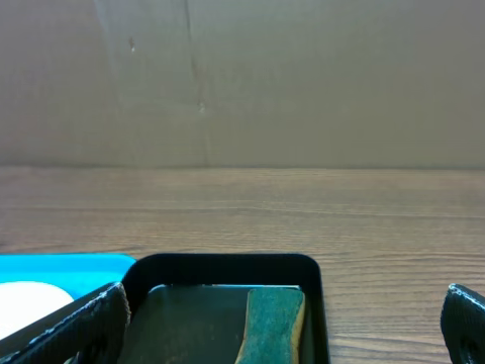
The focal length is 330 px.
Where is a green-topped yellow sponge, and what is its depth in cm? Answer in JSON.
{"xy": [276, 303], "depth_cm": 28.8}
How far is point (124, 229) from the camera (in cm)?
45.5
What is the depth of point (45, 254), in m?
0.41
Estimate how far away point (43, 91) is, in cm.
59.4
